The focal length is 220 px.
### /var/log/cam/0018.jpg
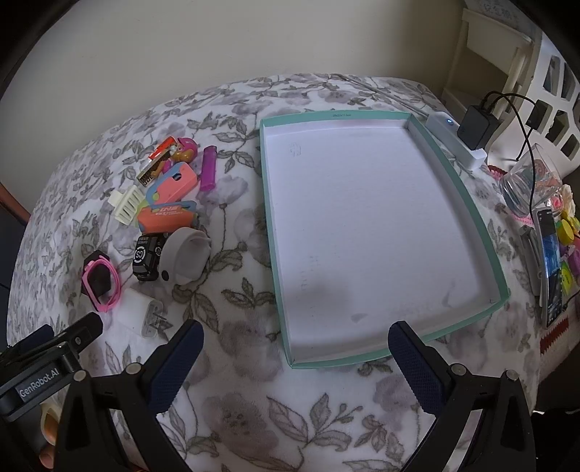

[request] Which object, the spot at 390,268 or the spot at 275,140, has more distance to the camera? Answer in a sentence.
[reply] As for the spot at 390,268 and the spot at 275,140, the farther away is the spot at 275,140.
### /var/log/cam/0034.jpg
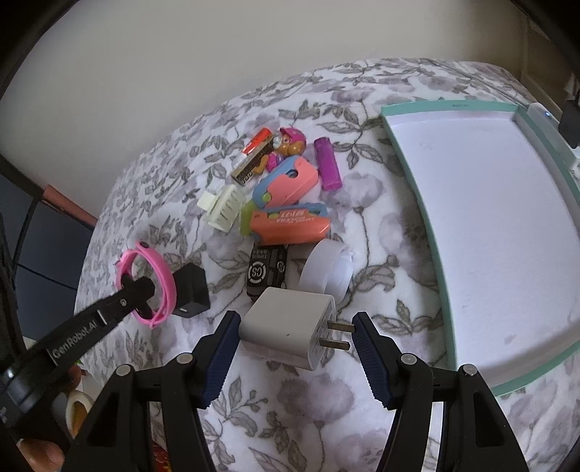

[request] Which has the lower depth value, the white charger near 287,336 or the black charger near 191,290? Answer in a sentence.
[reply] Comparing the white charger near 287,336 and the black charger near 191,290, the smaller distance from the camera belongs to the white charger.
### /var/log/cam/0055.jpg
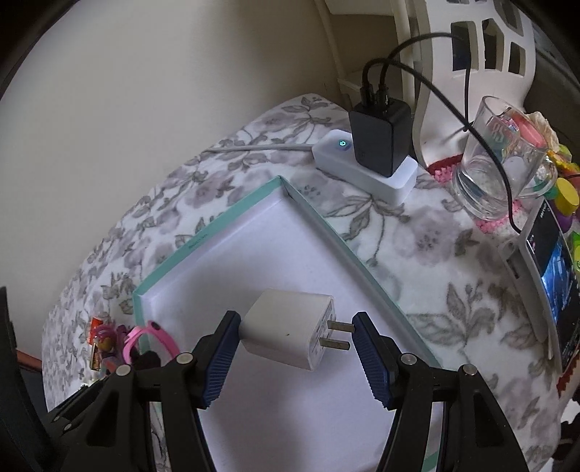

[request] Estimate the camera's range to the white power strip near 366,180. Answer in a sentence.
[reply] The depth of the white power strip near 366,180 is 20.5 cm.
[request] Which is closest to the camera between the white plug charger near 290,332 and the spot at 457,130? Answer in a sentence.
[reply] Of the white plug charger near 290,332 and the spot at 457,130, the lower depth value goes to the white plug charger near 290,332.
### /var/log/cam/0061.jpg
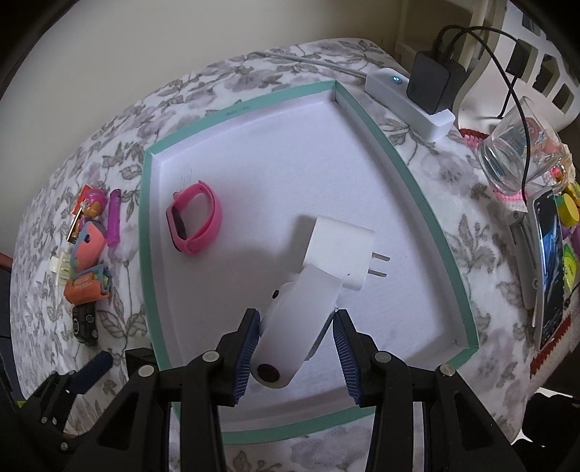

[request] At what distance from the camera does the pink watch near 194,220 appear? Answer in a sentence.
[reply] The estimated depth of the pink watch near 194,220 from the camera is 18.9 cm.
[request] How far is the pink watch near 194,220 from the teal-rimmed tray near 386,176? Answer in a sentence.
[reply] The 3D distance between the pink watch near 194,220 and the teal-rimmed tray near 386,176 comes to 18.0 cm.
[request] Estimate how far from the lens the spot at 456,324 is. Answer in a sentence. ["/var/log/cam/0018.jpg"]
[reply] The camera sees the spot at 456,324 at a depth of 16.7 cm.
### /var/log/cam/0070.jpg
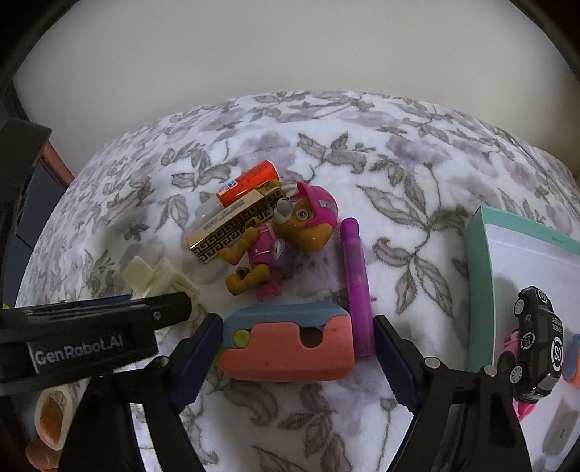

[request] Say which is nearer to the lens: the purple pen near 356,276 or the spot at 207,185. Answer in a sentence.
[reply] Between the purple pen near 356,276 and the spot at 207,185, the lens is nearest to the purple pen near 356,276.
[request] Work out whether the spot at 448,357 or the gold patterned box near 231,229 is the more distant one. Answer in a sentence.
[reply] Out of the spot at 448,357 and the gold patterned box near 231,229, the one further from the camera is the gold patterned box near 231,229.
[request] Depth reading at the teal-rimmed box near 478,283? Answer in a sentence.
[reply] The z-distance from the camera to the teal-rimmed box near 478,283 is 10.0 cm.
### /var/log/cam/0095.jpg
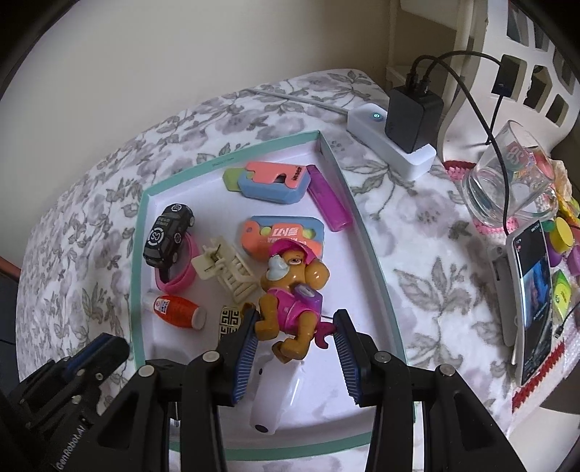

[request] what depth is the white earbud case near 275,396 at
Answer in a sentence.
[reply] The range from the camera to the white earbud case near 275,396 is 12.0 cm.
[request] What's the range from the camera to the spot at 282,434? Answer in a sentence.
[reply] The spot at 282,434 is at a depth of 14.4 cm.
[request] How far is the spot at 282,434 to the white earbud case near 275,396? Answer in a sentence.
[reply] The spot at 282,434 and the white earbud case near 275,396 sit about 6.8 cm from each other.
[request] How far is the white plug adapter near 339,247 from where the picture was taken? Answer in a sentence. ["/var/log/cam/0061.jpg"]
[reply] Measured from the camera, the white plug adapter near 339,247 is 14.0 cm away.
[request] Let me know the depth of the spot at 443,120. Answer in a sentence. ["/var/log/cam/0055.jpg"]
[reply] The distance from the camera to the spot at 443,120 is 18.4 cm.
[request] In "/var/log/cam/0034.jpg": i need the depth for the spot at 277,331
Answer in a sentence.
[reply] The distance between the lens and the spot at 277,331 is 10.4 cm.
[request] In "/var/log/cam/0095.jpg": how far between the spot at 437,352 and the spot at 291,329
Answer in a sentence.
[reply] The distance from the spot at 437,352 to the spot at 291,329 is 14.0 cm.
